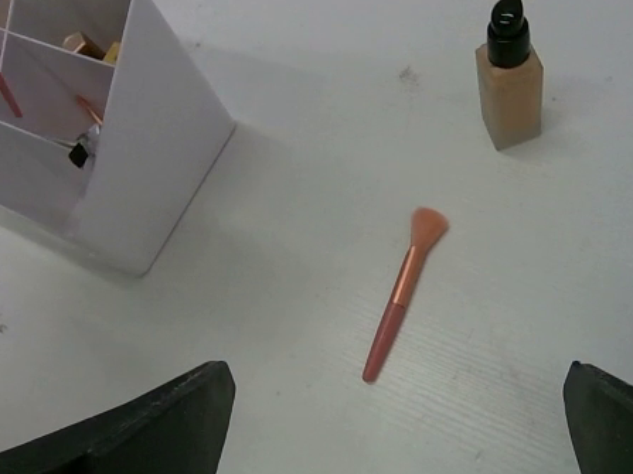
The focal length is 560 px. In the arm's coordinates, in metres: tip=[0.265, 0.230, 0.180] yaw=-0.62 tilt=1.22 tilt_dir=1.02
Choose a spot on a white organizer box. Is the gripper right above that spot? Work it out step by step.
White organizer box: at (118, 207)
Where the gripper would land: (464, 443)
Error right in the image ≈ -0.205 m
Error up in the image ≈ 0.142 m
Image right, in the arm's axes = (cos(yaw), sin(yaw)) = (cos(-0.62), sin(-0.62)) = (0.814, -0.581)
Image up, in the arm's axes = (-sin(yaw), cos(yaw)) = (0.581, 0.814)
Move = error right × image right + error up × image up = -0.205 × (0.814, -0.581) + 0.142 × (0.581, 0.814) = (-0.084, 0.235) m
Target = tip + move = (0.265, 0.230) + (-0.084, 0.235) = (0.181, 0.465) m
Distance to move = √((-0.084)² + 0.235²) = 0.250 m
Lined up (within 0.02 m)? 0.250 ≥ 0.02, so no
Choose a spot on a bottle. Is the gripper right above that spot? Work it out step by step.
Bottle: at (510, 71)
Where the gripper would land: (464, 443)
Error right in the image ≈ 0.042 m
Error up in the image ≈ 0.194 m
Image right, in the arm's axes = (cos(yaw), sin(yaw)) = (cos(-0.62), sin(-0.62)) = (0.814, -0.581)
Image up, in the arm's axes = (-sin(yaw), cos(yaw)) = (0.581, 0.814)
Move = error right × image right + error up × image up = 0.042 × (0.814, -0.581) + 0.194 × (0.581, 0.814) = (0.147, 0.134) m
Target = tip + move = (0.265, 0.230) + (0.147, 0.134) = (0.412, 0.364) m
Distance to move = √(0.147² + 0.134²) = 0.199 m
Lined up (within 0.02 m)? 0.199 ≥ 0.02, so no
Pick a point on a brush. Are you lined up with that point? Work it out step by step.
Brush: at (429, 224)
Where the gripper would land: (464, 443)
Error right in the image ≈ -0.016 m
Error up in the image ≈ 0.137 m
Image right, in the arm's axes = (cos(yaw), sin(yaw)) = (cos(-0.62), sin(-0.62)) = (0.814, -0.581)
Image up, in the arm's axes = (-sin(yaw), cos(yaw)) = (0.581, 0.814)
Move = error right × image right + error up × image up = -0.016 × (0.814, -0.581) + 0.137 × (0.581, 0.814) = (0.067, 0.121) m
Target = tip + move = (0.265, 0.230) + (0.067, 0.121) = (0.332, 0.351) m
Distance to move = √(0.067² + 0.121²) = 0.138 m
Lined up (within 0.02 m)? 0.138 ≥ 0.02, so no
